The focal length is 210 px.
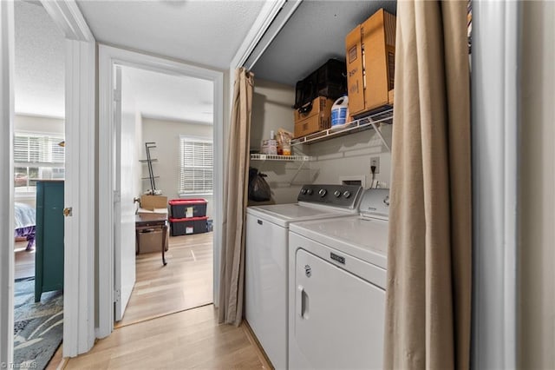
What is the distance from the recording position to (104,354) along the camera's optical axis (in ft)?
4.76

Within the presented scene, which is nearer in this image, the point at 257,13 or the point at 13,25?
the point at 13,25

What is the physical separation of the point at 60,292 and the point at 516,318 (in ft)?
10.7

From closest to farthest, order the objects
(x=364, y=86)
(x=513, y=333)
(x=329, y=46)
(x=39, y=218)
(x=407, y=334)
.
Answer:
(x=513, y=333), (x=407, y=334), (x=364, y=86), (x=329, y=46), (x=39, y=218)

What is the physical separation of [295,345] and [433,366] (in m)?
0.84

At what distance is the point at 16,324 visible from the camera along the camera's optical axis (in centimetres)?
168

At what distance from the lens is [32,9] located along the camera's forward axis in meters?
1.48

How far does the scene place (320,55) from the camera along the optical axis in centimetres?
169

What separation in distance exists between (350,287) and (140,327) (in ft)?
5.90

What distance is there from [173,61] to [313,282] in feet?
6.54

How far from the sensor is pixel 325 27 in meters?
1.39

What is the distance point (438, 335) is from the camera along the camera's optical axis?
426 mm

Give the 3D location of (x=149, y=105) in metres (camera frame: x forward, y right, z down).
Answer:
(3.71, -2.22, -1.38)

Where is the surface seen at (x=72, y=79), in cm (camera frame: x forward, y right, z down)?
(143, -137, -70)

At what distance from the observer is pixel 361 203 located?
138 cm

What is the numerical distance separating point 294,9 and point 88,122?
1.51 m

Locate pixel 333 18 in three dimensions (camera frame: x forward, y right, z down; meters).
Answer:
(1.32, 0.34, -1.02)

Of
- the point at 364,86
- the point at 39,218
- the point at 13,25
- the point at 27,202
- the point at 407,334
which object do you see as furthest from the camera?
the point at 27,202

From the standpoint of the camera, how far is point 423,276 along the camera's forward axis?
1.53ft

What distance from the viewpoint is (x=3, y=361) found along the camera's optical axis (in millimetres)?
665

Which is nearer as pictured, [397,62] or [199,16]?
[397,62]

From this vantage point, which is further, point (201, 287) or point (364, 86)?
point (201, 287)

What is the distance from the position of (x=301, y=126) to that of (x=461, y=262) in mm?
1715
